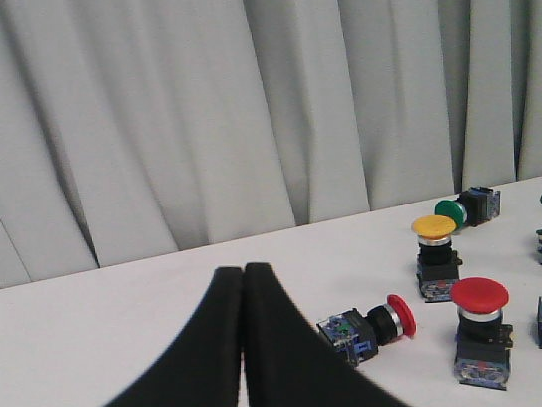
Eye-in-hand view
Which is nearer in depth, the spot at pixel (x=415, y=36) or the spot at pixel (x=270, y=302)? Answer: the spot at pixel (x=270, y=302)
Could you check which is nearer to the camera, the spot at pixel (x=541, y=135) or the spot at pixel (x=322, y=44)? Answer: the spot at pixel (x=322, y=44)
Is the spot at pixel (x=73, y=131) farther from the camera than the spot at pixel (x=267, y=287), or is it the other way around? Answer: the spot at pixel (x=73, y=131)
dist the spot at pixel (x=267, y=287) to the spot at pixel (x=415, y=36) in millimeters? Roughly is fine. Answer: 542mm
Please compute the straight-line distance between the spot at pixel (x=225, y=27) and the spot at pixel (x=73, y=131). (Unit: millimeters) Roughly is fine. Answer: 222mm
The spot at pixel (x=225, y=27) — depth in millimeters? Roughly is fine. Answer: 553mm
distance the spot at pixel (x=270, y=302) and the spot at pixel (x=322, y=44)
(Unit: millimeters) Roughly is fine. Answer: 511mm
